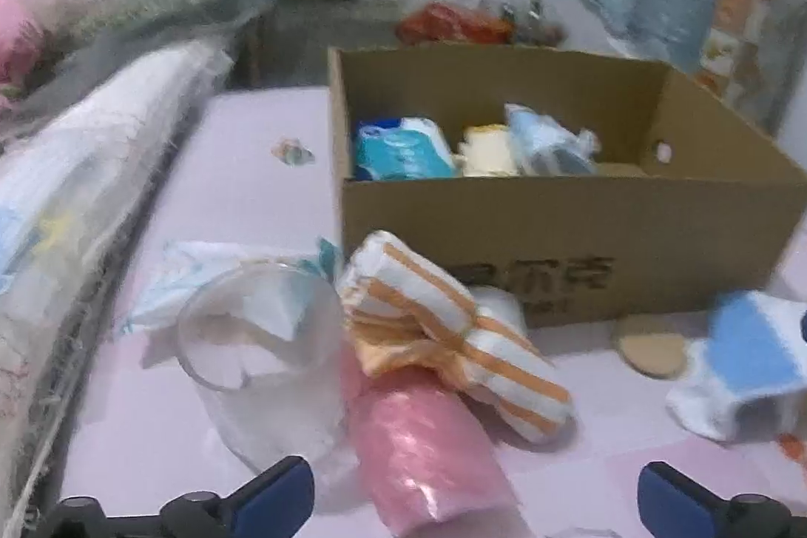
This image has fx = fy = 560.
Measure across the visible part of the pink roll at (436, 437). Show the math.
Real size: about 5.7 cm
Edges: (358, 458), (481, 425)
Size in pixels = sqrt((481 - 358)^2 + (458 - 425)^2) = 127 px
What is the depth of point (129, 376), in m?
0.28
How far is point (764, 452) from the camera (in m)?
0.29
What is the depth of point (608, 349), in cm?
33.7
